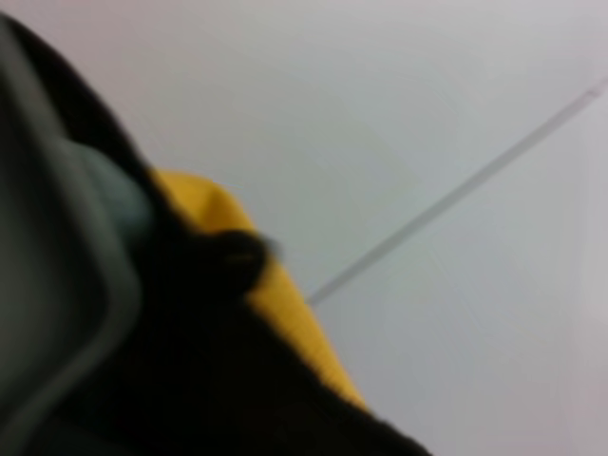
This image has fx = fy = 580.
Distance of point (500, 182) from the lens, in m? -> That's 0.568 m.
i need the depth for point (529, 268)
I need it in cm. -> Estimated at 61.8 cm.
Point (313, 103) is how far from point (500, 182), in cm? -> The distance is about 22.1 cm.
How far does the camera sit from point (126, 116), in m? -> Maybe 0.398 m.
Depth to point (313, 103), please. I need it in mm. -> I'd estimate 459 mm.
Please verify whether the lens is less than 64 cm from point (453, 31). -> yes
